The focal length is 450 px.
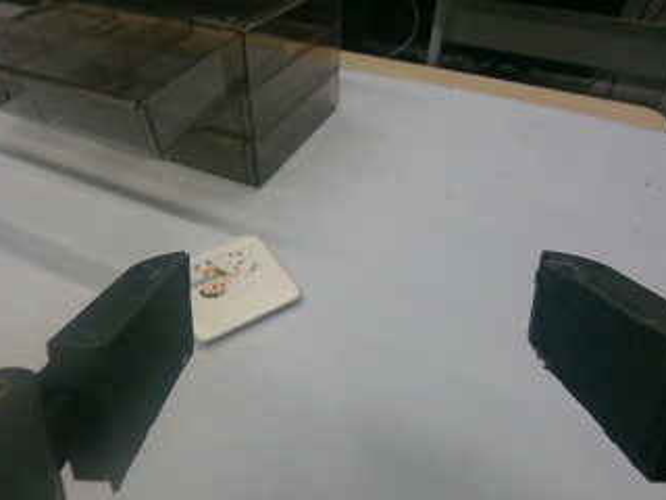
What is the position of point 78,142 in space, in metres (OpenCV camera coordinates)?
(-0.199, -0.084, 0.346)

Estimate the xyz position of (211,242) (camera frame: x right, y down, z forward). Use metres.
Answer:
(-0.073, -0.004, 0.270)

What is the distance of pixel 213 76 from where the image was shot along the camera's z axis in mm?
232

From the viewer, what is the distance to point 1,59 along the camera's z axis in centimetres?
31.7

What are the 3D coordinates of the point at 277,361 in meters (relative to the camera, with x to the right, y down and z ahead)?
(-0.026, 0.053, 0.213)

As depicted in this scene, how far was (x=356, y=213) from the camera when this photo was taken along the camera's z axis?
0.956 feet

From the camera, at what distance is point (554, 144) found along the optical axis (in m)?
0.356

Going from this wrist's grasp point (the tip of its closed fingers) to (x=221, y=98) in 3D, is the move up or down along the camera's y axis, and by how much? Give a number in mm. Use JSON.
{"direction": "up", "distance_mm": 89}

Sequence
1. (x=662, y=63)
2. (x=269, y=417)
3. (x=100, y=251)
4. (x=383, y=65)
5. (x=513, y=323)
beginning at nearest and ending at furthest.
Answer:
(x=269, y=417) < (x=513, y=323) < (x=100, y=251) < (x=383, y=65) < (x=662, y=63)

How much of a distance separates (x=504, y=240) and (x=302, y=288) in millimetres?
127

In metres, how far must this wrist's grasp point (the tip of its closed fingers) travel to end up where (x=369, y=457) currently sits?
0.105

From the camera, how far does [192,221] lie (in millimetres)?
283

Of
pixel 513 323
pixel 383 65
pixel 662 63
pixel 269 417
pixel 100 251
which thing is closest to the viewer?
pixel 269 417

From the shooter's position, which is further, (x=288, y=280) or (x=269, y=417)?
(x=288, y=280)

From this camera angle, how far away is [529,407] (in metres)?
0.201

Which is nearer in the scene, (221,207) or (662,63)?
(221,207)

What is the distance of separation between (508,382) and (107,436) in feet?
0.619

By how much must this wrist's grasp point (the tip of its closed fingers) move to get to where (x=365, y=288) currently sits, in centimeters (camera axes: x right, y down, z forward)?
(1.2, 1.5, 13.5)

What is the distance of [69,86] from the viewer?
20.3 cm

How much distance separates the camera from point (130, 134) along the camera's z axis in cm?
20.9

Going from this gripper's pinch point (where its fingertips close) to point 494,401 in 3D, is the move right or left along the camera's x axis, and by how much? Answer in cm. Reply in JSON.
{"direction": "right", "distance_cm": 6.6}

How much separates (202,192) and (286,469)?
0.190 m

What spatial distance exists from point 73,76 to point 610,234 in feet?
1.175

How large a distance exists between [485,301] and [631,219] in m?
0.130

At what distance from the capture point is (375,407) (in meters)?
0.199

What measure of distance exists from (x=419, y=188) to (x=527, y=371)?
0.143 metres

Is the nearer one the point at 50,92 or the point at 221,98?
the point at 50,92
